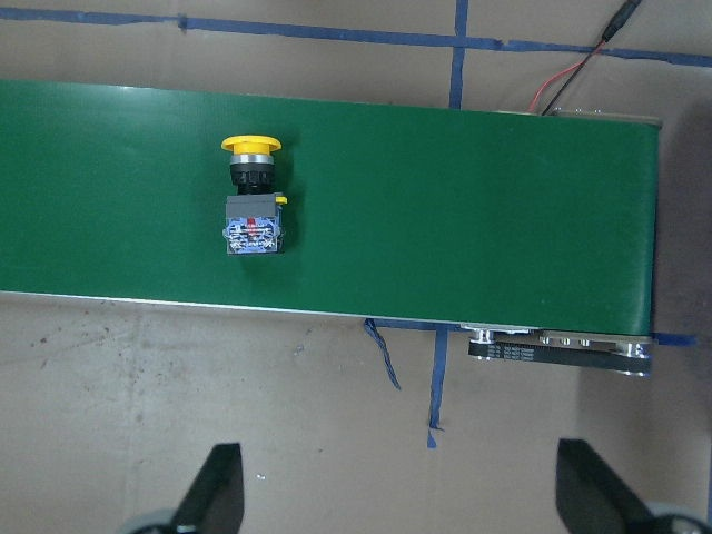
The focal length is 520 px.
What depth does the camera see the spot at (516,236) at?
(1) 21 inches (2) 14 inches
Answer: (2)
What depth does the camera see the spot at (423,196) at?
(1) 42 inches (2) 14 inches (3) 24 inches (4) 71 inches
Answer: (2)
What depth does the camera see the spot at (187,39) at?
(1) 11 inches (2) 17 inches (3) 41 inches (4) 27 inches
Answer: (2)
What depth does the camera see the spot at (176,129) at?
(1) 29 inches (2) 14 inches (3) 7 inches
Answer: (2)
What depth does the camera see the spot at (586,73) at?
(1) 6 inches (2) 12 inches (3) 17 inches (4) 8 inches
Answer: (3)
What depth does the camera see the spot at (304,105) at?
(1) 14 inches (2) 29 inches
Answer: (1)
